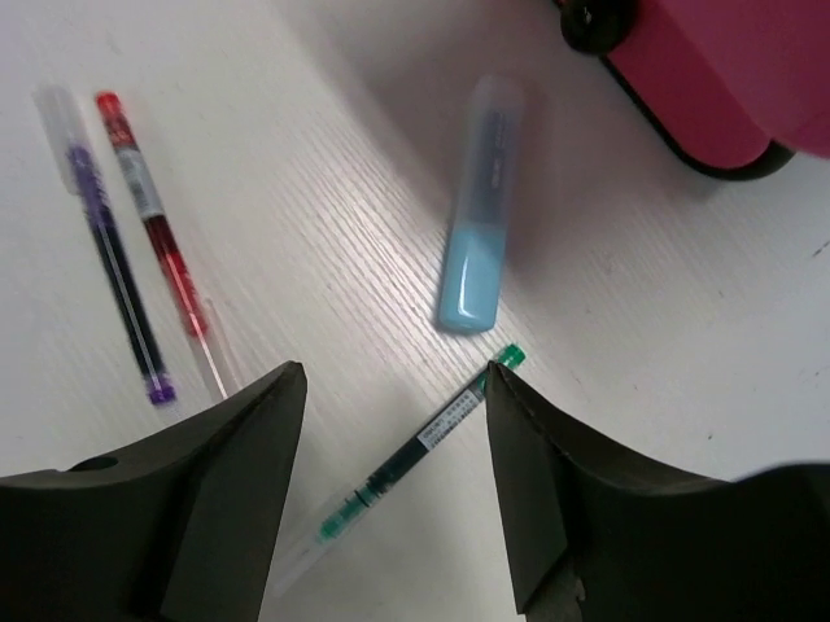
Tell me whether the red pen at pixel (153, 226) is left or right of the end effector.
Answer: left
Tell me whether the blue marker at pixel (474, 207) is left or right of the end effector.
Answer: right
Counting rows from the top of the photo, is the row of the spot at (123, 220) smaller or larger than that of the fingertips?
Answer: smaller
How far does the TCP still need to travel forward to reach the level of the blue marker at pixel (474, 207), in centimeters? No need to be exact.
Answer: 9 cm
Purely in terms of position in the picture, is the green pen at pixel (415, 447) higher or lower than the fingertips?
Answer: lower
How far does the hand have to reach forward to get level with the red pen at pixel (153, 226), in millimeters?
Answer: 81 mm
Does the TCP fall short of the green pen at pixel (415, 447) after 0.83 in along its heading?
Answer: nope
